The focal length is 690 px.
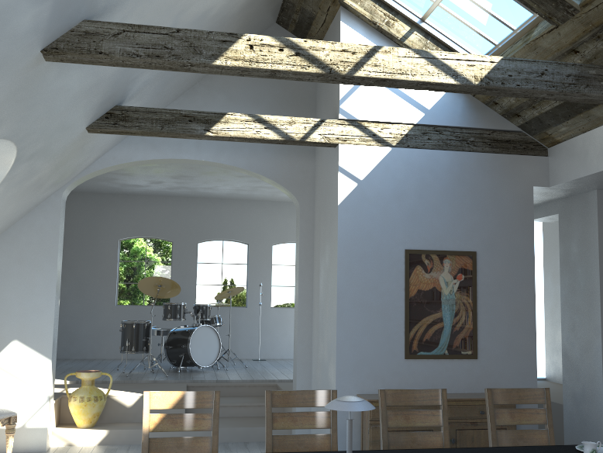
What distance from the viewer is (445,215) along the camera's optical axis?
6753 millimetres

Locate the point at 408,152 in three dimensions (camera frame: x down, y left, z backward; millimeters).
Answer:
(-732, -1054, -6758)

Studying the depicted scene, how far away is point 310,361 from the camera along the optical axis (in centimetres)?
766

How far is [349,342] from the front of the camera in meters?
6.47

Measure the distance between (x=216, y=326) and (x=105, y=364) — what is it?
1916mm

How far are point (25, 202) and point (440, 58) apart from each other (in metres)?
4.39

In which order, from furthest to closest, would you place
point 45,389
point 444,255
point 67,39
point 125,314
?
point 125,314 > point 45,389 > point 444,255 > point 67,39

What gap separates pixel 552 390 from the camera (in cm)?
881

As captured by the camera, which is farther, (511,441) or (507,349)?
(507,349)

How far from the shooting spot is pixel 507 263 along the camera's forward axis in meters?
6.81

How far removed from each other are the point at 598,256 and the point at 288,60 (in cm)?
419

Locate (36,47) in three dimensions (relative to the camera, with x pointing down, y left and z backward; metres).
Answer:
(-1.10, 1.63, -4.28)

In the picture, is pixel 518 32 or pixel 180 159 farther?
pixel 180 159

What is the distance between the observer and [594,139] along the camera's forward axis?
619 cm

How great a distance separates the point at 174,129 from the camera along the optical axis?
643 cm

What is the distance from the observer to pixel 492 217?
269 inches

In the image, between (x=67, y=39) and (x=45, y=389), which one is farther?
(x=45, y=389)

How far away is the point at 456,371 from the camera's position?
661cm

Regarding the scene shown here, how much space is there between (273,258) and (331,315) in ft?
20.9

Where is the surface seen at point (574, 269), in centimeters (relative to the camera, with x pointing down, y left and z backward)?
(47, -298, -742)

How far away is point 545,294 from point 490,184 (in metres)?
3.91

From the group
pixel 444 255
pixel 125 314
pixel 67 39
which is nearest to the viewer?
pixel 67 39

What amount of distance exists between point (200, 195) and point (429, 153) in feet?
21.6
